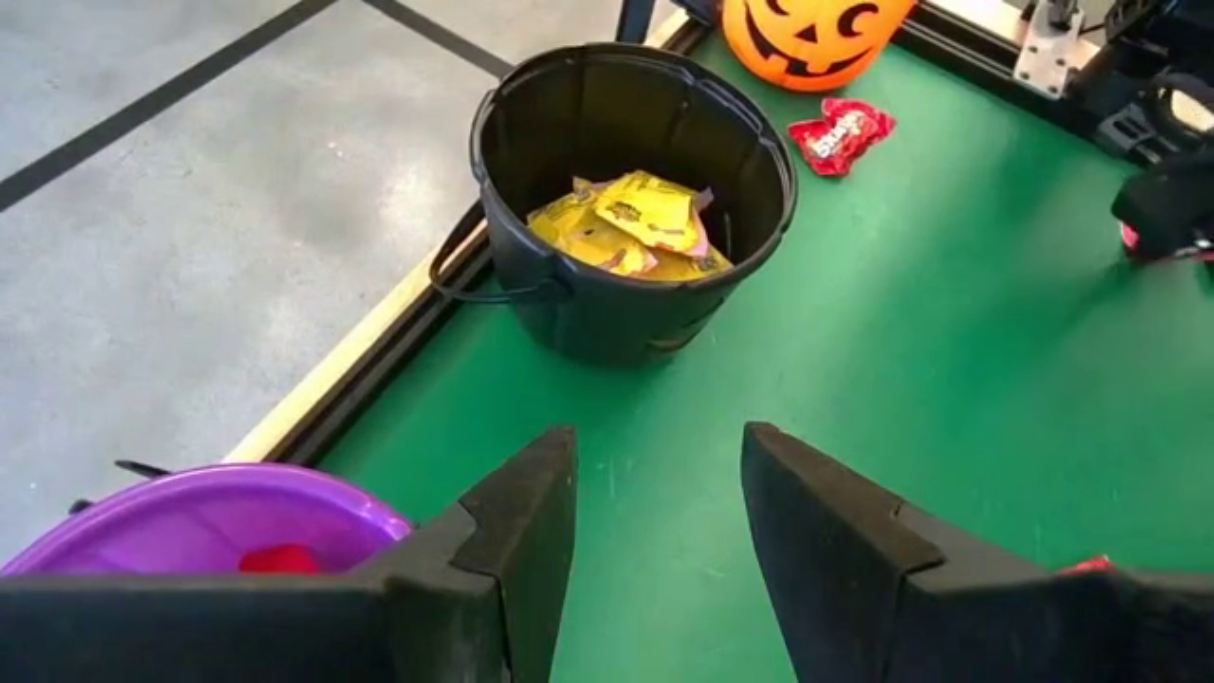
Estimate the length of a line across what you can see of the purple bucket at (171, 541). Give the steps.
Physical size ~ 11.3 cm
Opposite edges: (62, 520), (402, 516)
Size in the image = sqrt((402 - 62)**2 + (520 - 516)**2) = 340 px
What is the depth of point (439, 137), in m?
1.62
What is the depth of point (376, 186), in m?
1.51
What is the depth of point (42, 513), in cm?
107.2
